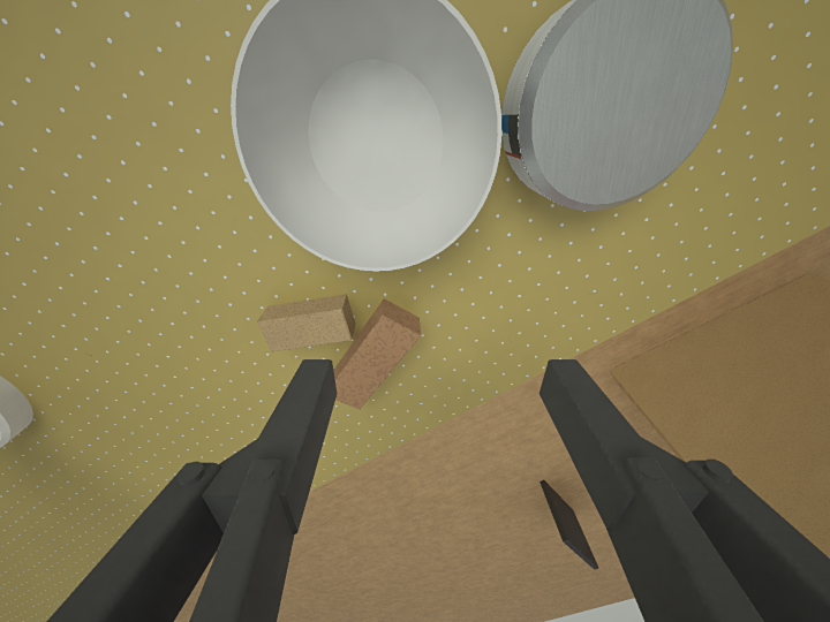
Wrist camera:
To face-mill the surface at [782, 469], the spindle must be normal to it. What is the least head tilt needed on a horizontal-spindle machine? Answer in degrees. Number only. 0
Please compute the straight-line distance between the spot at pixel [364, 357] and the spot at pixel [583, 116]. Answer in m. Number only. 0.169
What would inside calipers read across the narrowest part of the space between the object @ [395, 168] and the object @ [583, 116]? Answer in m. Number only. 0.012
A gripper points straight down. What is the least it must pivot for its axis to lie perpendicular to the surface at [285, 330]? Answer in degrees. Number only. 0
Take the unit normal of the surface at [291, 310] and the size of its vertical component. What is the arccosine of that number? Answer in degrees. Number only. 90
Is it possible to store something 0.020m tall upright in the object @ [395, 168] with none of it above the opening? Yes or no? Yes.
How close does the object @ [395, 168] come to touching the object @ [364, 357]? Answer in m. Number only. 0.042
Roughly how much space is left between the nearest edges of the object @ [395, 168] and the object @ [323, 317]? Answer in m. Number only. 0.042
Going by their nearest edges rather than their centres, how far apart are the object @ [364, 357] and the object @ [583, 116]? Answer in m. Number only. 0.104
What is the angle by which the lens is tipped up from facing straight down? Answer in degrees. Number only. 32
